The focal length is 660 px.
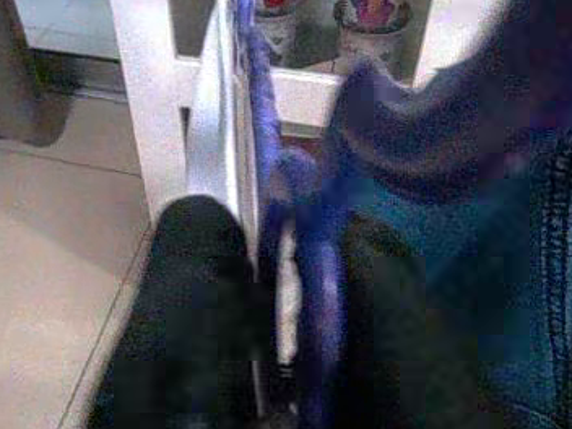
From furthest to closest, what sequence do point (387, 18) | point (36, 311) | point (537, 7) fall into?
point (36, 311), point (387, 18), point (537, 7)

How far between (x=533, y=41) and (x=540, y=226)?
0.139 metres

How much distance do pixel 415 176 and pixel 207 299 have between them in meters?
0.024

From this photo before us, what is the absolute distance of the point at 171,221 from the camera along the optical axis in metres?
0.081

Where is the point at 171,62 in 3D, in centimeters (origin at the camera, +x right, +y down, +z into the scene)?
(-11.4, -15.2, 63.3)

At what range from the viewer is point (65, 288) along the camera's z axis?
0.993 metres

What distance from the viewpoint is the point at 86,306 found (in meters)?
0.976

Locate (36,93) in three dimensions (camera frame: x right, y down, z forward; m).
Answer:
(-0.432, -0.210, 1.078)

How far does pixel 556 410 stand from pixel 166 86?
0.531 meters

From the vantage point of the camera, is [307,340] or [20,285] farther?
[20,285]

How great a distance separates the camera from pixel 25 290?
98.9cm

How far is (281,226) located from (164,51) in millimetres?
585

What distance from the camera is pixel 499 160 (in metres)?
0.062

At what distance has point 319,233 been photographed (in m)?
0.071

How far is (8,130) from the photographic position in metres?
1.081

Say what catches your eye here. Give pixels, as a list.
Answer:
- purple hanger (306, 213)

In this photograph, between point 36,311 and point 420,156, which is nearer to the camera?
point 420,156

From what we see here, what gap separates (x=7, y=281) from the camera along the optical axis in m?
0.995
